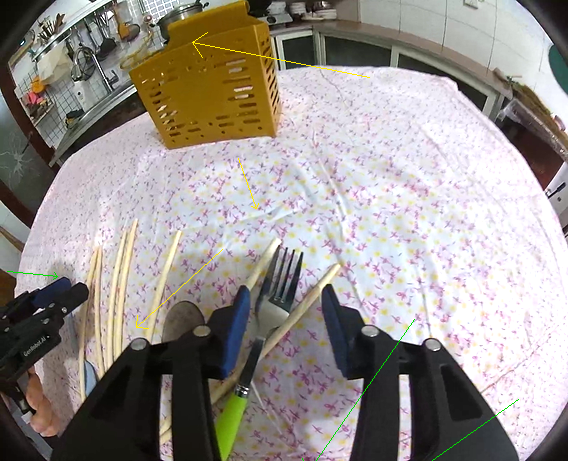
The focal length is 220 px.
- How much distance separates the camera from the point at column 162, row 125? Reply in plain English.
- That's 219 millimetres.
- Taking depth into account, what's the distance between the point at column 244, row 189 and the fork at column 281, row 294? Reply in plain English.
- That's roughly 101 millimetres.
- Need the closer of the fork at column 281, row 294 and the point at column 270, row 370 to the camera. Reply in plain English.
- The point at column 270, row 370 is nearer the lens.
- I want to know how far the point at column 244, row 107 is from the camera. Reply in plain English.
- Looks like 201 millimetres.
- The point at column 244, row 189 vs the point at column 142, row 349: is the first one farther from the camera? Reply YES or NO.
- YES
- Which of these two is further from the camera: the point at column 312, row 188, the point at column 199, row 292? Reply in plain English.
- The farther one is the point at column 312, row 188.
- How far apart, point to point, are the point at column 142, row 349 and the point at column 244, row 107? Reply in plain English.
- Approximately 226 millimetres.
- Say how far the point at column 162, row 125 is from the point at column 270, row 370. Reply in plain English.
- About 282 millimetres.
